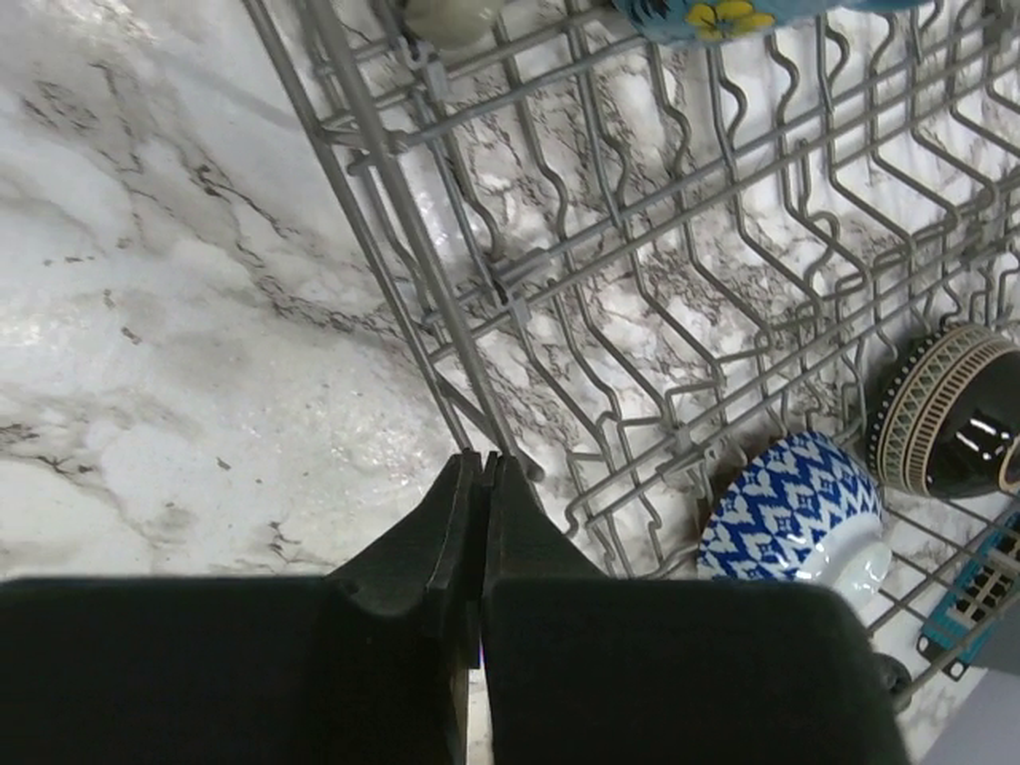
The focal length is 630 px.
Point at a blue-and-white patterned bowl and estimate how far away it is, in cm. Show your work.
Location: (799, 518)
Endpoints: (722, 498), (882, 528)
Span in the image = sqrt((882 - 722)^2 + (528 - 498)^2) = 163 px
Actual span ≈ 8.4 cm
Distance from the camera = focal length * actual span / span in the image = 630 * 8.4 / 163 = 32.5 cm
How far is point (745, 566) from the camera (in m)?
0.320
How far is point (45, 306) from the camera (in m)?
0.178
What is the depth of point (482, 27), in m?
0.180
